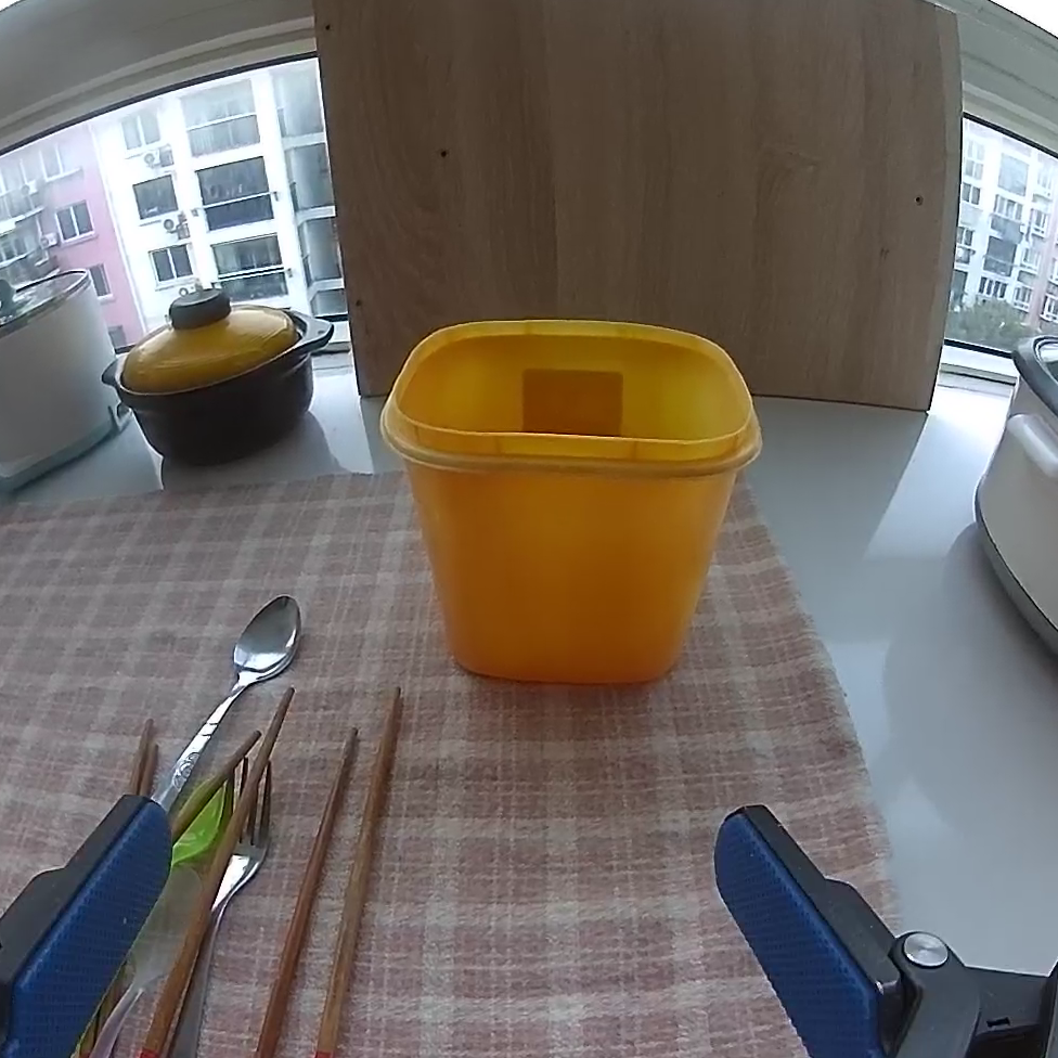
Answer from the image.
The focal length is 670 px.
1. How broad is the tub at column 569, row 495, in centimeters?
12.1
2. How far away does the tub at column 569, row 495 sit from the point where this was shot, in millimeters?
229
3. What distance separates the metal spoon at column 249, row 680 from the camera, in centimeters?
33.9
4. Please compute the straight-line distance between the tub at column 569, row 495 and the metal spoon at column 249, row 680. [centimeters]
19.8
